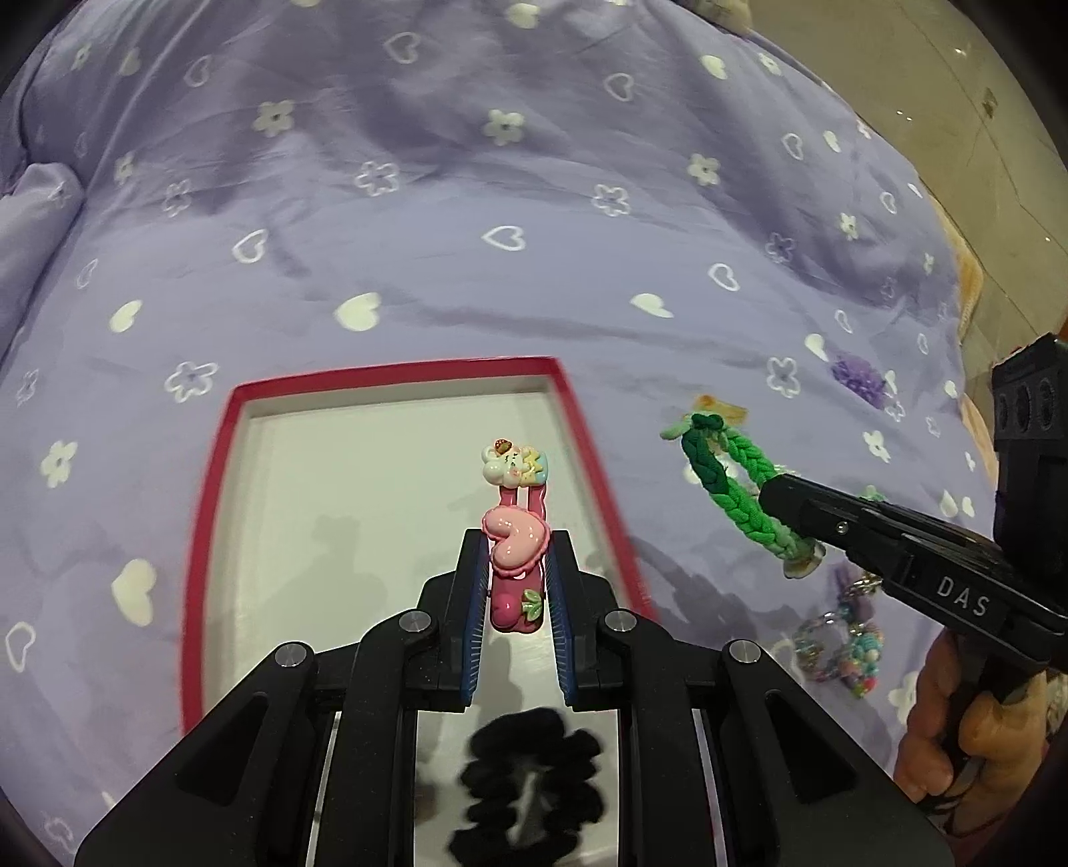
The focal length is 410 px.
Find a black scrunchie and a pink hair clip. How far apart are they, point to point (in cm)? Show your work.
Black scrunchie: pixel (528, 741), depth ≈ 13.3 cm
Pink hair clip: pixel (517, 531), depth ≈ 11.7 cm
Gap across the image ≈ 9.5 cm
Depth gap = 13.3 - 11.7 = 1.6 cm
Straight-line distance = √(gap across the image² + depth gap²) = √(9.5² + 1.6²) = 9.6 cm
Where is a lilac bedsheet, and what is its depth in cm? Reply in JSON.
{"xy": [625, 191], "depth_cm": 39.1}
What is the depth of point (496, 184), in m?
0.364
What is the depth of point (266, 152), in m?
0.283
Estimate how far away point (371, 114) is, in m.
0.296
